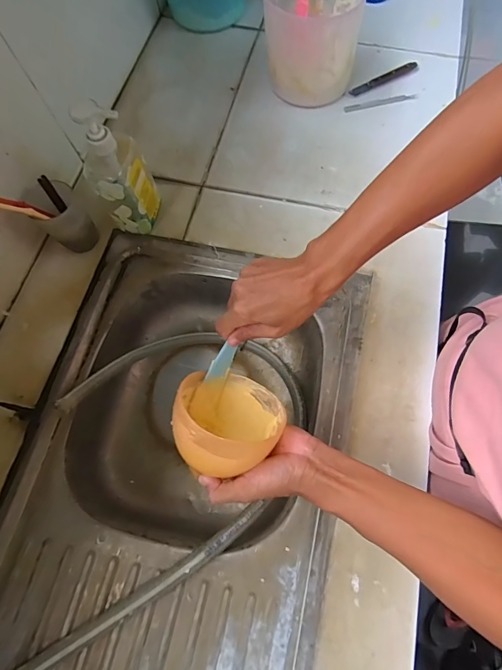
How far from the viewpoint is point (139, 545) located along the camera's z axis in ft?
1.563

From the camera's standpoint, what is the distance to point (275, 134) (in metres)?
0.656

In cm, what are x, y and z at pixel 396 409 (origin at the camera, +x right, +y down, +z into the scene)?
(19.5, 9.6, 49.5)

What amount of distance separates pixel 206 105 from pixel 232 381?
54.2 cm

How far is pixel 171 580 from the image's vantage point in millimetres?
439

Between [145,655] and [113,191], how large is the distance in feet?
1.778

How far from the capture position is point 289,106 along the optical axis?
0.676 m

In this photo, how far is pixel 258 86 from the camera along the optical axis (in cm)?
69.0

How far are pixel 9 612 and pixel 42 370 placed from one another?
278 mm

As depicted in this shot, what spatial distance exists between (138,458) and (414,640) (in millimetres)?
423

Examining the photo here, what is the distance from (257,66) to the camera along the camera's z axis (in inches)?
27.36

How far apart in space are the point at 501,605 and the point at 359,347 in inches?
12.00

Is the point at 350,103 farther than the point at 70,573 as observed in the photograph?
Yes

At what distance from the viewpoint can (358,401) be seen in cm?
50.2

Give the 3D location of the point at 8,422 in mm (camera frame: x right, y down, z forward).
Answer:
(-308, 111, 531)

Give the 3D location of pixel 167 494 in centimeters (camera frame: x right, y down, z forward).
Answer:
(-12.1, 23.6, 59.9)

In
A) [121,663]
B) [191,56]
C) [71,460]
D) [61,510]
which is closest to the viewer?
[121,663]

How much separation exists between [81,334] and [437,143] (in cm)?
49.5

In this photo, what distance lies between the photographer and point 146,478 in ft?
1.975

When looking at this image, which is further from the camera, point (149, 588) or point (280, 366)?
point (280, 366)

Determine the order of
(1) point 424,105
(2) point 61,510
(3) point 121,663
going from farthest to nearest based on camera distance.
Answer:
(1) point 424,105
(2) point 61,510
(3) point 121,663

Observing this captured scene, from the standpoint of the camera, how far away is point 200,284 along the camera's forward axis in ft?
2.031

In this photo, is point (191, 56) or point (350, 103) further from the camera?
point (191, 56)
